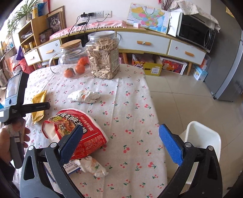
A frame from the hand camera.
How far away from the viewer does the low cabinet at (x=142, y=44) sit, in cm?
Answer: I'd say 69.0cm.
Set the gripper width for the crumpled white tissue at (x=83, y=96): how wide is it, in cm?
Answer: Something like 3.2cm.
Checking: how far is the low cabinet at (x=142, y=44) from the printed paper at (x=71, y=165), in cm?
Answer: Best guess: 86.6cm.
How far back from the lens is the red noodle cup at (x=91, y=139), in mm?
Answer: Looks like 147mm.
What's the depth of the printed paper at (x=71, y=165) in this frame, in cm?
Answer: Approximately 12.4cm.
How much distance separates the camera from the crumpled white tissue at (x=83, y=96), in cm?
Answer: The camera is 22.6cm from the crumpled white tissue at (x=83, y=96).
